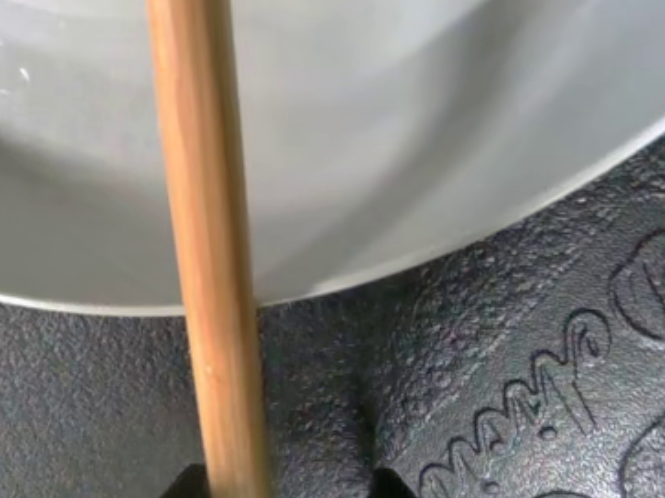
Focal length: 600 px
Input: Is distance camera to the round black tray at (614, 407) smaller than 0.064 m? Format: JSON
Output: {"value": false}
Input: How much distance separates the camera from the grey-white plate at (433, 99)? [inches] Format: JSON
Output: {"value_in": 3.0}
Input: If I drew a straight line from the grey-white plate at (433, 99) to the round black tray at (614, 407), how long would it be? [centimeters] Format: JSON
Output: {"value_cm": 5.5}
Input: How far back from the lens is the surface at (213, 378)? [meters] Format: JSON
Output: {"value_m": 0.068}
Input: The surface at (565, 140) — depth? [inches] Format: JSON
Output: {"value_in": 2.5}
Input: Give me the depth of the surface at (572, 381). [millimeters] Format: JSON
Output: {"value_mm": 93}
